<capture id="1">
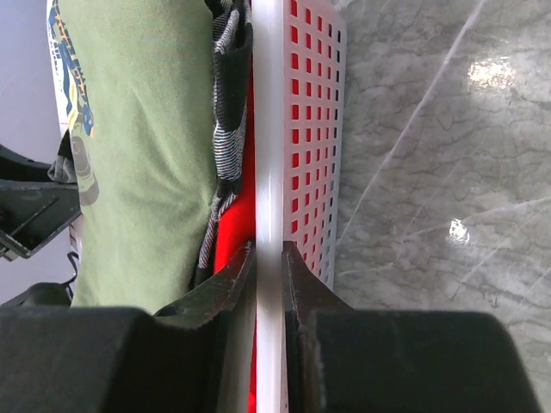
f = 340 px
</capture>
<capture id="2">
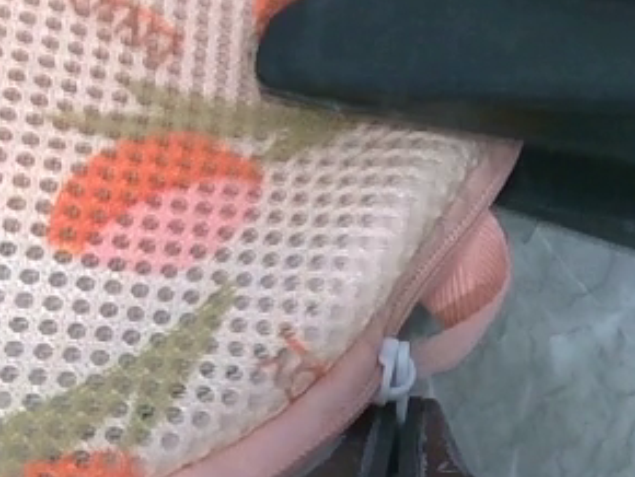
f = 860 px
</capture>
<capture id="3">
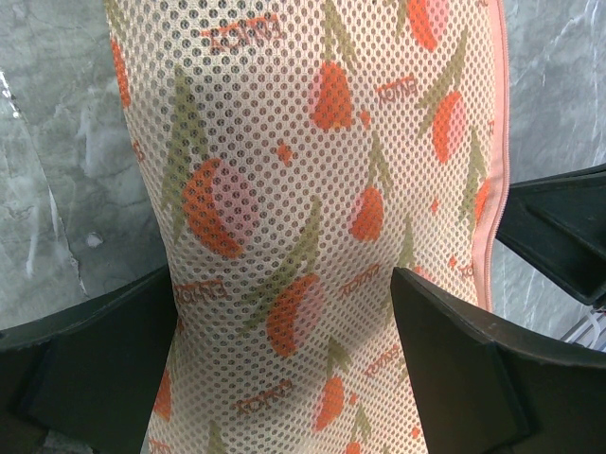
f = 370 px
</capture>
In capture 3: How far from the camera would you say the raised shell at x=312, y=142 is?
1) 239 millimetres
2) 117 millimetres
2

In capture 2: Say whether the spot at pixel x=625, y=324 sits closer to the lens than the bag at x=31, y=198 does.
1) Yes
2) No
2

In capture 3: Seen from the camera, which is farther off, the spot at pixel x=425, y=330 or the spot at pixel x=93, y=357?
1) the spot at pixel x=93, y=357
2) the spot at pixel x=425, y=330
2

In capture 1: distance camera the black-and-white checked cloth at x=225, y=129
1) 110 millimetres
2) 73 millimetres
1

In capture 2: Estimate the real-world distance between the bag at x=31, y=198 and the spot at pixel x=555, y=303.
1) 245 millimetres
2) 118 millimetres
2

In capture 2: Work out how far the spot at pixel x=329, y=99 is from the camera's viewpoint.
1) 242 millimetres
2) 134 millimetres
2

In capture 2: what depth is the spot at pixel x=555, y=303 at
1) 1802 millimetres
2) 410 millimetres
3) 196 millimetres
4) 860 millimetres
3

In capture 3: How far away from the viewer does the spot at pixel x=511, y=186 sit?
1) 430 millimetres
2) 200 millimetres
2

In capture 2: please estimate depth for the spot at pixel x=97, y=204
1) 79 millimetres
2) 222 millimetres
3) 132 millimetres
3

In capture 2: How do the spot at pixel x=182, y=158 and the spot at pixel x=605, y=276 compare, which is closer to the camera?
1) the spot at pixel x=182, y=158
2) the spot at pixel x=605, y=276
1

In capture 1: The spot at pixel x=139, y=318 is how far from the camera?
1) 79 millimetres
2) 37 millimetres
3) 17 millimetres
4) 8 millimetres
2

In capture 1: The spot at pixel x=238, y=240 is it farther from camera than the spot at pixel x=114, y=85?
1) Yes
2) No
2

